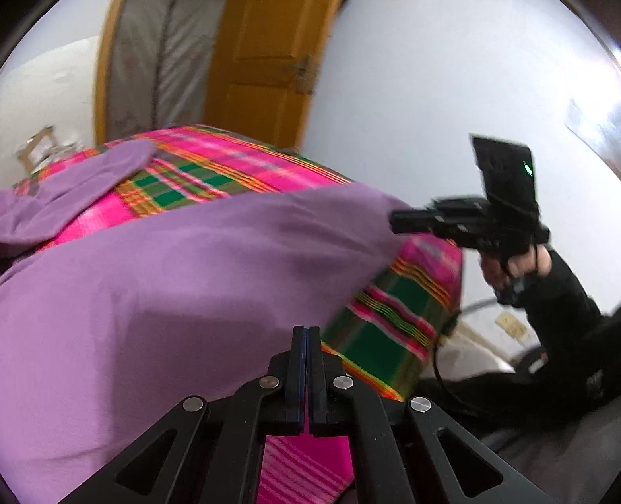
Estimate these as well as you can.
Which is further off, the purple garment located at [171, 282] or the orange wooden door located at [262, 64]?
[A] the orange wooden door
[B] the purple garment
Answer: A
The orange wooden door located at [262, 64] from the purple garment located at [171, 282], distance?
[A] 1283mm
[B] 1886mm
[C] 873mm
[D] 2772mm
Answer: A
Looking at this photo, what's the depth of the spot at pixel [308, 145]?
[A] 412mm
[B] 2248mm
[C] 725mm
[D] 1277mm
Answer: D
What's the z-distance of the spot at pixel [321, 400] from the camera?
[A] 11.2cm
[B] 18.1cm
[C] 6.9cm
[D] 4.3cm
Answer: C
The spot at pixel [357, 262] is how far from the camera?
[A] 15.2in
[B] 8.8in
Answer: B
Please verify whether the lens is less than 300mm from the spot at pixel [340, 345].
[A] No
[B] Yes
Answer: B
